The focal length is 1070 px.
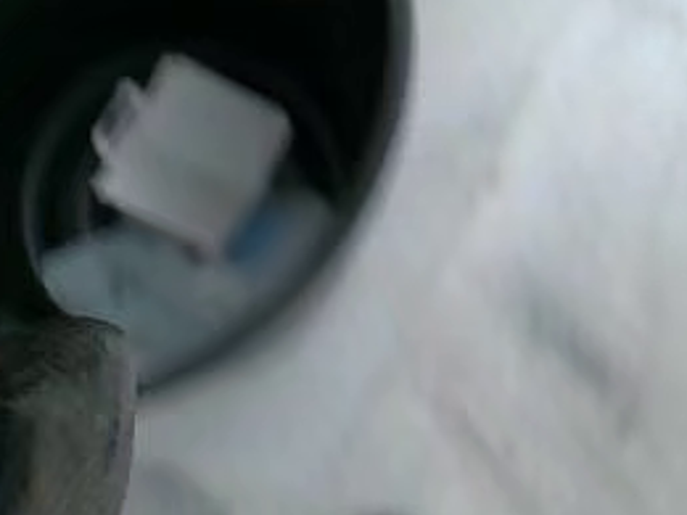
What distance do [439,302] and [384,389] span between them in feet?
0.208

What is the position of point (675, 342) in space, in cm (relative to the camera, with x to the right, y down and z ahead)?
(19.9, 5.2, 65.2)

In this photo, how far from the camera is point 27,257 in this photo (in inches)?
26.26

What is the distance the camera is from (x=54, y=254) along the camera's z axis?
66.9cm

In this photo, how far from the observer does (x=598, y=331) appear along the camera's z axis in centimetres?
65.5

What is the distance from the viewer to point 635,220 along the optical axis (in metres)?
0.665

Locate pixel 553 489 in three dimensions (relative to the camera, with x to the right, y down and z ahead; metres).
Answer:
(0.125, 0.139, 0.641)

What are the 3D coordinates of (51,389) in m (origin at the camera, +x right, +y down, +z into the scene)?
(-0.021, 0.010, 0.077)

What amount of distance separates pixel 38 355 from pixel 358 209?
1.009ft

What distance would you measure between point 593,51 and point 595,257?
0.131m

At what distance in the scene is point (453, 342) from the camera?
657 millimetres

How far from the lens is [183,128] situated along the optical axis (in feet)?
2.164

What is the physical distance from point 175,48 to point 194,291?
153 mm

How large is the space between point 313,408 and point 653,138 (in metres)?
0.268

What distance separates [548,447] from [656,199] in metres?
0.166

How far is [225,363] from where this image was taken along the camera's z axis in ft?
1.292

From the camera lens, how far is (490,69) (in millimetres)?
682

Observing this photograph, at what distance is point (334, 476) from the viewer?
25.54 inches
